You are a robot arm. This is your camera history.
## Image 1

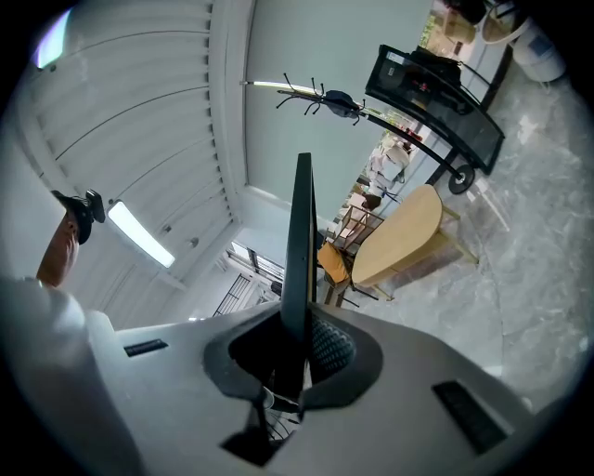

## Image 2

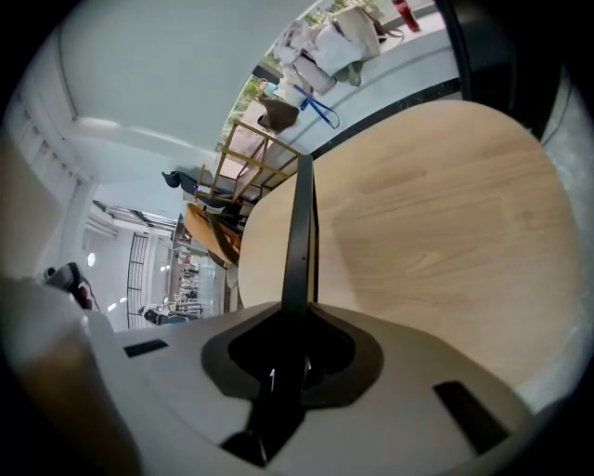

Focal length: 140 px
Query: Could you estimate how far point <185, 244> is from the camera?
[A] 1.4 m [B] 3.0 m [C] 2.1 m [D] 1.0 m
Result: C
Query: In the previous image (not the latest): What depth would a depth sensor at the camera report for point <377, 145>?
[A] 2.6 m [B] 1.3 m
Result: B
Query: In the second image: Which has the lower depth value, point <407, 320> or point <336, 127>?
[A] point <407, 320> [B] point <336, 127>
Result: A
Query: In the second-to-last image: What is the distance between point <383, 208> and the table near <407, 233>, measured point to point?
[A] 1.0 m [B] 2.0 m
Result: A
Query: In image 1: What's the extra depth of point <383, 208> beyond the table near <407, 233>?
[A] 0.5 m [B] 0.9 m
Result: B
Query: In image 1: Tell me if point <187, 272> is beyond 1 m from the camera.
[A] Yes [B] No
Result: A
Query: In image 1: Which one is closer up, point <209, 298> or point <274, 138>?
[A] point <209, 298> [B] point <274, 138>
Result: B
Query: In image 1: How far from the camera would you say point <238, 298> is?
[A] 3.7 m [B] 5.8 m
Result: B
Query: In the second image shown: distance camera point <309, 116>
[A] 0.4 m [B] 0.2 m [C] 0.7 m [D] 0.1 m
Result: C
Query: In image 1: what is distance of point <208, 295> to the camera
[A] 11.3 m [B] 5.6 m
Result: B
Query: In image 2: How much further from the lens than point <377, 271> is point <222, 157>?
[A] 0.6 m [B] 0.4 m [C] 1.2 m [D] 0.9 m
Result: B
